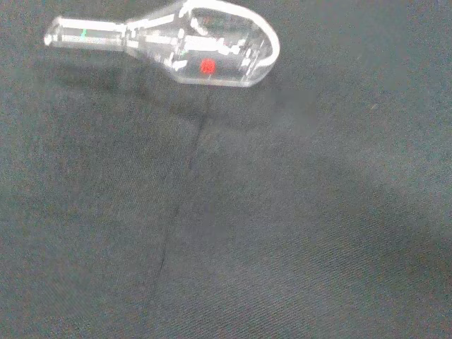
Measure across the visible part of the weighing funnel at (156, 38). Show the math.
Actual span ≈ 11.4 cm
Edge pixels: (45, 31), (279, 47)
Span in pixels = √((279 - 45)² + (47 - 31)²) = 235 px
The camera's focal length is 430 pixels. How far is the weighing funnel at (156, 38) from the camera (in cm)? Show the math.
Depth = focal length · actual span / span in pixels = 430 · 11.4 / 235 = 20.9 cm
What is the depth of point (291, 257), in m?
0.177
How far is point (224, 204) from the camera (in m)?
0.183
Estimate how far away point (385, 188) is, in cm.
20.1
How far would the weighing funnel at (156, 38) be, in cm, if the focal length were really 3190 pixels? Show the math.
Depth = focal length · actual span / span in pixels = 3190 · 11.4 / 235 = 154.7 cm
